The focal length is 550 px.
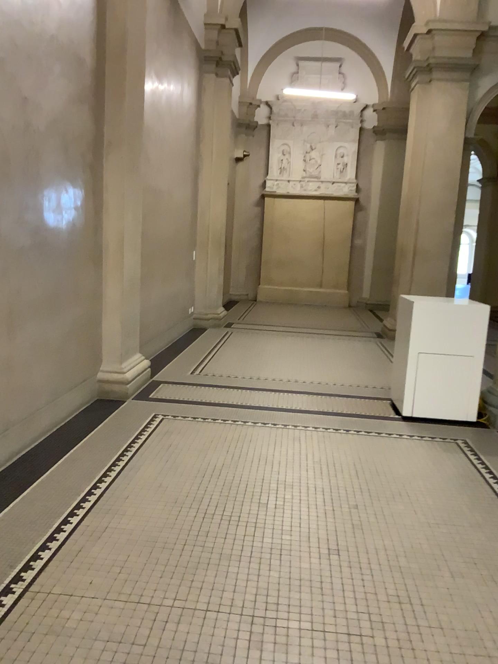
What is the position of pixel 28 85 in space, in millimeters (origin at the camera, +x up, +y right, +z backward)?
(1427, -1293, -3234)

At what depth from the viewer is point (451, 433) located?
432 centimetres

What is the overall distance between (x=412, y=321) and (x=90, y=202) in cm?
277

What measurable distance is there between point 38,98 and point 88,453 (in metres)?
2.21

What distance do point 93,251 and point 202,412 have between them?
158 centimetres

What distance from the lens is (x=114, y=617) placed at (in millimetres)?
2039

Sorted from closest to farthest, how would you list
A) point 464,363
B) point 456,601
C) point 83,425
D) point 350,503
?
point 456,601
point 350,503
point 83,425
point 464,363

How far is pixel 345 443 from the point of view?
3988mm

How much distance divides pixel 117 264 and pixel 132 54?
1.75 metres

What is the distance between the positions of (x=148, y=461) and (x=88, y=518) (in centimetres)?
75

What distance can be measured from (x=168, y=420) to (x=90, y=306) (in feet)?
3.80

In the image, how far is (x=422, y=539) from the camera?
2.69 metres

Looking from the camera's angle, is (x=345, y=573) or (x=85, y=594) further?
(x=345, y=573)

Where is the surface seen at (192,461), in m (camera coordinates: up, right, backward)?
(-0.83, -0.37, -3.50)

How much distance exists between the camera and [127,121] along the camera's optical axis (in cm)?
471

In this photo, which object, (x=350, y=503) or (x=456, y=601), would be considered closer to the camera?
(x=456, y=601)

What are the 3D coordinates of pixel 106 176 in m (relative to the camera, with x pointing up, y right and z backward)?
(1.27, -1.19, -4.60)

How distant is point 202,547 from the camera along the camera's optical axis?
8.27 ft

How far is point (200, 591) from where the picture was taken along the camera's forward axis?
220 centimetres

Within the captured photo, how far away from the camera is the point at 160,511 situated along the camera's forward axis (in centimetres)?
284

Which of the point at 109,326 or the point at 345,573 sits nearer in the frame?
the point at 345,573

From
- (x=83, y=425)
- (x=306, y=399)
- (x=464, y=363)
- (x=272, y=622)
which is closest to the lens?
(x=272, y=622)

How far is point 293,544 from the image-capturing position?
102 inches
